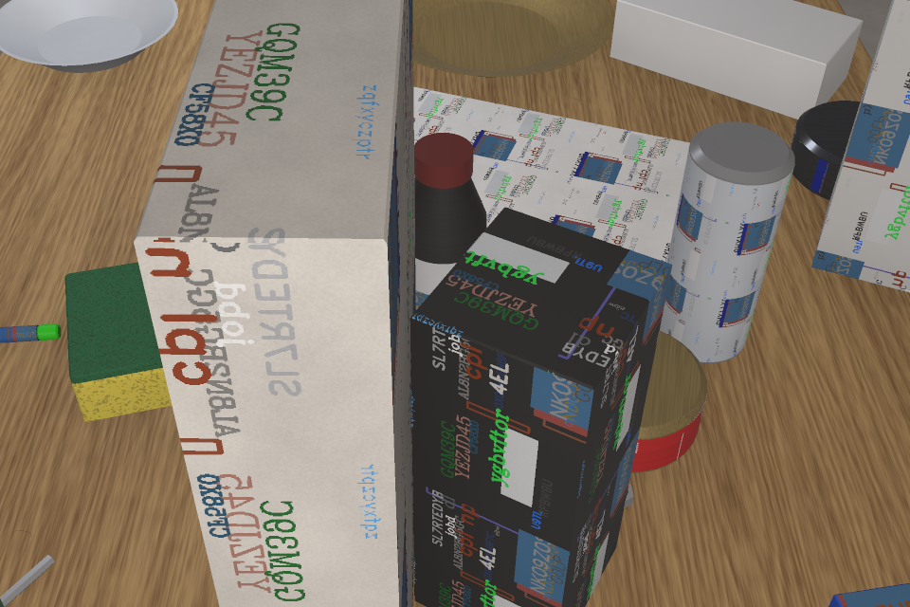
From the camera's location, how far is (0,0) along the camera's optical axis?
237.1 cm

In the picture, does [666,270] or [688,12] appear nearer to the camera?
[666,270]

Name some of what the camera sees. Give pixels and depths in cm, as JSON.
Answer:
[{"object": "sponge", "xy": [113, 343], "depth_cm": 57.9}, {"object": "can", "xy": [724, 235], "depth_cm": 55.9}]

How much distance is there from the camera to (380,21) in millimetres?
298

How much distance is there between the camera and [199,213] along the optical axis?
0.234m

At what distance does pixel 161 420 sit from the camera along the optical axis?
23.16 inches

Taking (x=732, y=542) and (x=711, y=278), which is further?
(x=711, y=278)

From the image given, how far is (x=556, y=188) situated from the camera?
2.345 feet

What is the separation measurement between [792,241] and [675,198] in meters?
0.082

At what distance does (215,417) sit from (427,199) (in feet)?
0.968

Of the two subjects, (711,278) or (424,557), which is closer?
(424,557)

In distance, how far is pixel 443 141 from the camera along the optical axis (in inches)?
21.54

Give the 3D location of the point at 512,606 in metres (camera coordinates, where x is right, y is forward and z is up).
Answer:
(0.025, 0.469, -0.130)

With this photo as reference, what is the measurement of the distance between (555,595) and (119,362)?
0.263 meters

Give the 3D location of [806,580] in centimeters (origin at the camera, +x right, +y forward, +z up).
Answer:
(16.8, 52.1, -13.2)

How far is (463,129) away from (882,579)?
0.402m

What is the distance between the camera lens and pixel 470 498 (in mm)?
435

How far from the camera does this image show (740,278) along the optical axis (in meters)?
0.579
